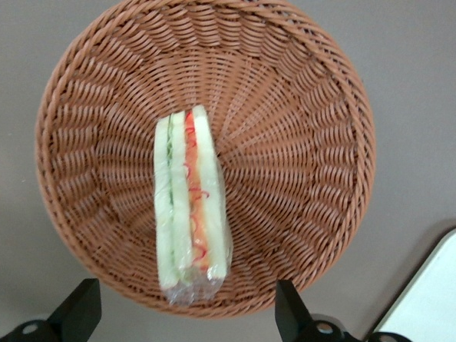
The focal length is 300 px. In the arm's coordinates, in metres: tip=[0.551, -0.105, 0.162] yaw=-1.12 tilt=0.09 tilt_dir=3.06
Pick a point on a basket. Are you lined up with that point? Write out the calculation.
Basket: pixel (279, 90)
Spot straight below the gripper: (197, 249)
Error right in the image ≈ 0.071 m
Error up in the image ≈ 0.111 m
Image right, in the arm's axes = (cos(yaw), sin(yaw)) = (cos(-1.12), sin(-1.12)) = (0.436, -0.900)
Image up, in the arm's axes = (-sin(yaw), cos(yaw)) = (0.900, 0.436)
Move = error right × image right + error up × image up = 0.071 × (0.436, -0.900) + 0.111 × (0.900, 0.436) = (0.131, -0.016) m
Goal = tip + move = (0.551, -0.105) + (0.131, -0.016) = (0.682, -0.121) m
Length of the move = √(0.131² + (-0.016)²) = 0.132 m
Lined up (within 0.02 m)? 0.132 ≥ 0.02, so no
